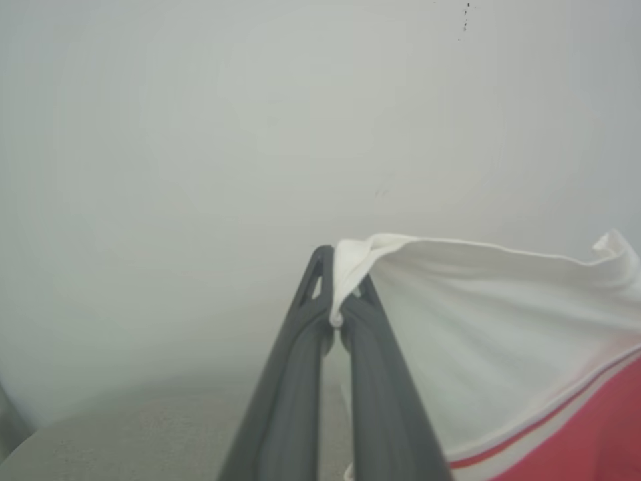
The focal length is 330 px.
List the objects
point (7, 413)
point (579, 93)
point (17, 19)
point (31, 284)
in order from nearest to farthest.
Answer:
point (17, 19)
point (579, 93)
point (31, 284)
point (7, 413)

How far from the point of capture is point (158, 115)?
1.516ft

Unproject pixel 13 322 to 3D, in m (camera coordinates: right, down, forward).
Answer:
(-0.504, 0.135, 0.570)

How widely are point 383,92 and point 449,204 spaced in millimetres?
207

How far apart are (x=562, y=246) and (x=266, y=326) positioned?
55.8 centimetres

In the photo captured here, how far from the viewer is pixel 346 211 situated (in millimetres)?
523

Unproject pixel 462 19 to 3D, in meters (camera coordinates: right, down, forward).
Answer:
(0.204, -0.321, 0.441)

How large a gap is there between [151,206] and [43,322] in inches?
11.26

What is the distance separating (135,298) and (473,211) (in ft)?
1.893

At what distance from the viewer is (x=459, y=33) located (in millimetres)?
446

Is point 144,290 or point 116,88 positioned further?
point 144,290

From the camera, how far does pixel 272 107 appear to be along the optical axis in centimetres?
46.6

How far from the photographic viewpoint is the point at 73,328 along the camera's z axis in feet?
1.898

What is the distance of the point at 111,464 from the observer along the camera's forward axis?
394 millimetres

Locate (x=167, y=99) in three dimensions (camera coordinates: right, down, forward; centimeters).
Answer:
(-20.7, -19.2, 45.6)

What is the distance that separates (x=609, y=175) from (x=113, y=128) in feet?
2.607

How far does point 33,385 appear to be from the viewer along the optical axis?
0.621 meters

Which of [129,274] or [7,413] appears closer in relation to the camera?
[129,274]

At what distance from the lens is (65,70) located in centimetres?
43.6

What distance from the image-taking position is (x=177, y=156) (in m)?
0.481

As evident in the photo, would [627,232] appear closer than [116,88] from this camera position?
No

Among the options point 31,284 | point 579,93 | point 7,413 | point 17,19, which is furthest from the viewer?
point 7,413

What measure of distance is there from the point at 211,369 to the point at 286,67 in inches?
20.61
